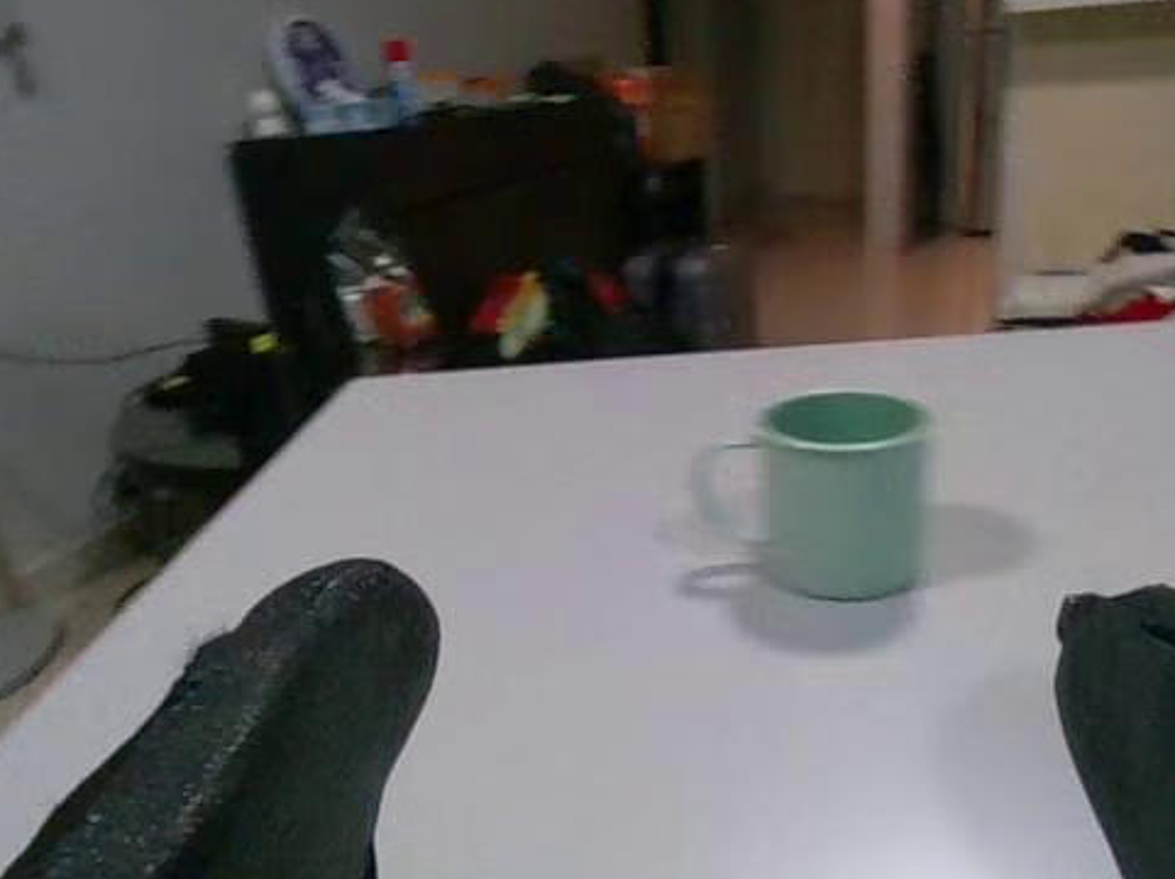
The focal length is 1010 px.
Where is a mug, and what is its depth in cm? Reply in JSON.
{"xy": [839, 450], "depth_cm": 41.0}
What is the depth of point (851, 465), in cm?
41.2
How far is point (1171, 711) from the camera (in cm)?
8.0
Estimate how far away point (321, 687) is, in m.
0.077
